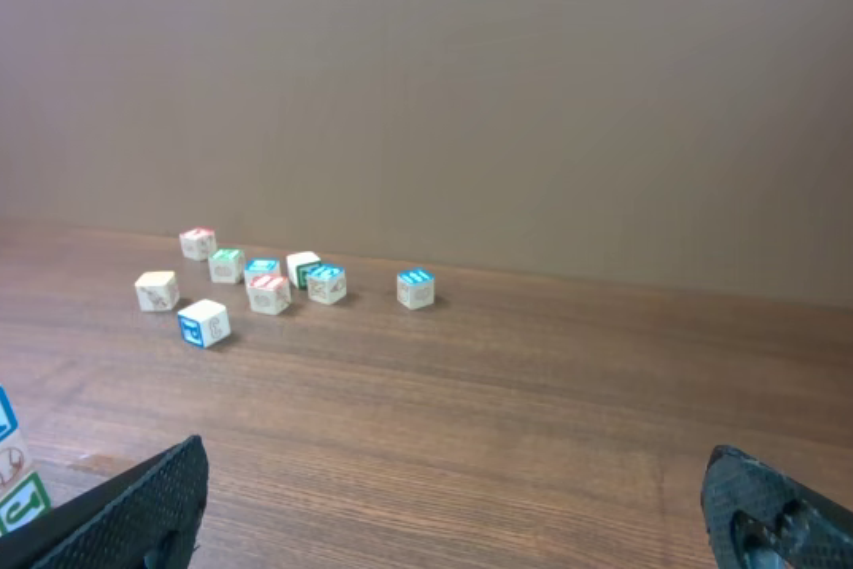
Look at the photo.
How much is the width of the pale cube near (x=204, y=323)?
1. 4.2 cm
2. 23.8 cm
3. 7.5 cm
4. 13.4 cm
1. 4.2 cm
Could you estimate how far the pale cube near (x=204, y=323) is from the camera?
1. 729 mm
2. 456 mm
2. 456 mm
